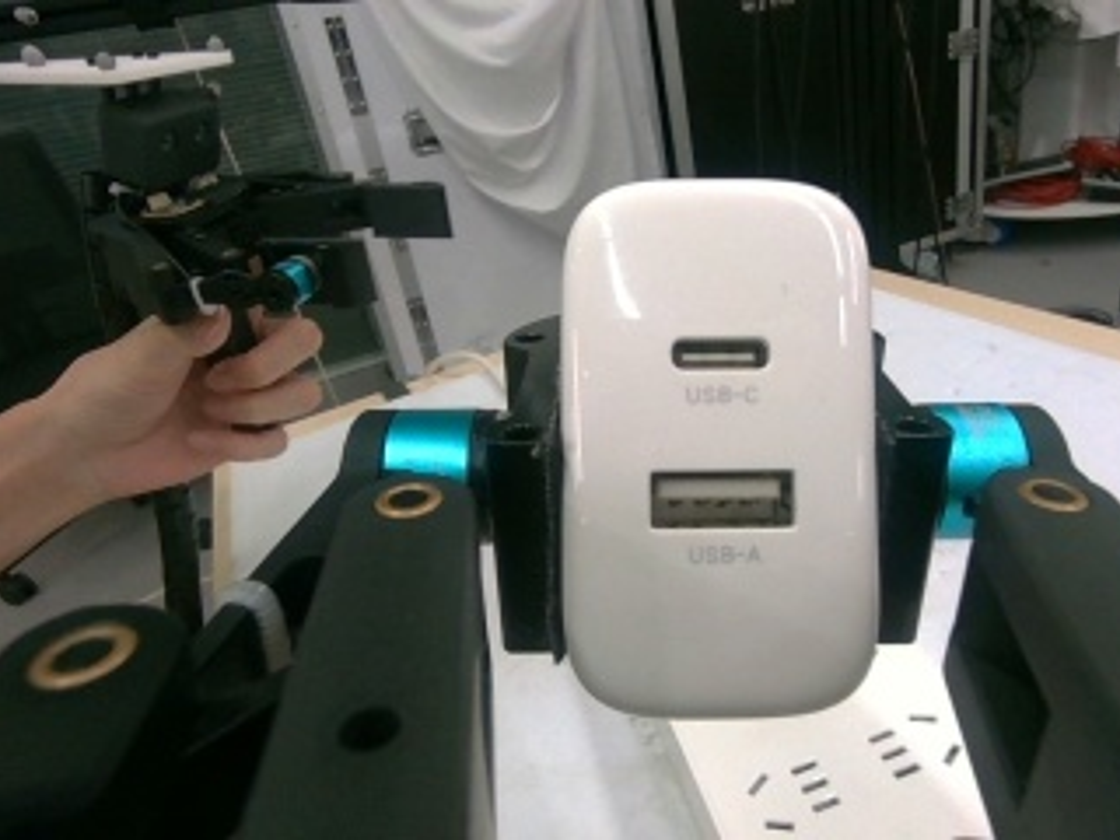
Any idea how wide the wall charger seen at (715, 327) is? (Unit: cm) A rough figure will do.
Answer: roughly 3 cm
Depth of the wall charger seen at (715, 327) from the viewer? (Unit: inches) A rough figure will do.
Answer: roughly 3 in
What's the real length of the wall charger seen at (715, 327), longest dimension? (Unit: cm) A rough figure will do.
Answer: roughly 6 cm
